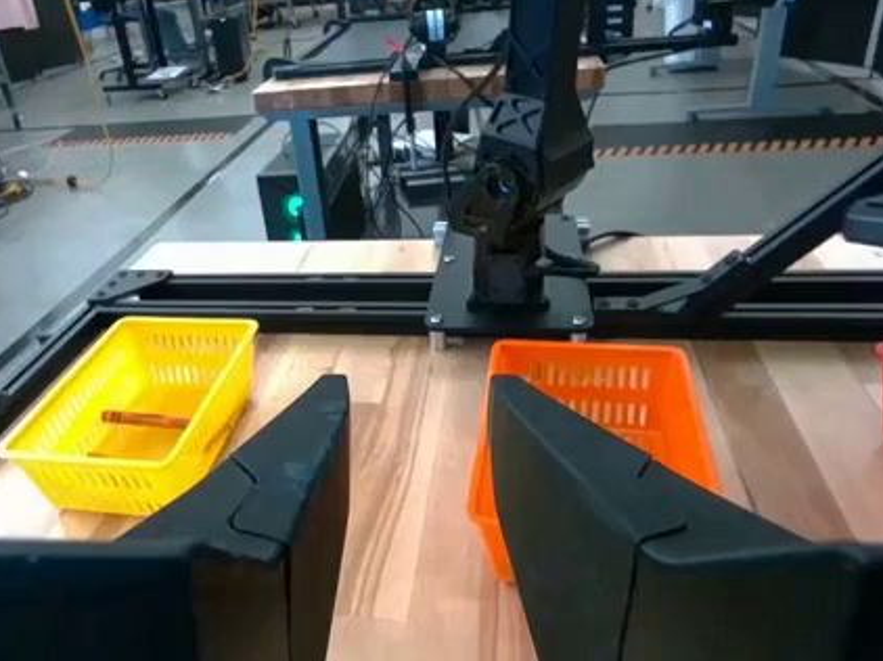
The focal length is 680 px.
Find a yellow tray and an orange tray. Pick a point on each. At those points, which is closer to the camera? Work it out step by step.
Yellow tray: at (143, 402), depth ~ 50.6 cm
Orange tray: at (609, 402), depth ~ 42.3 cm
Depths: 42.3 < 50.6
Closer to the camera: orange tray
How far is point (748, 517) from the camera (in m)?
0.062
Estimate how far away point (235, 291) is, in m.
0.639
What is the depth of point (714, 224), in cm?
257.8
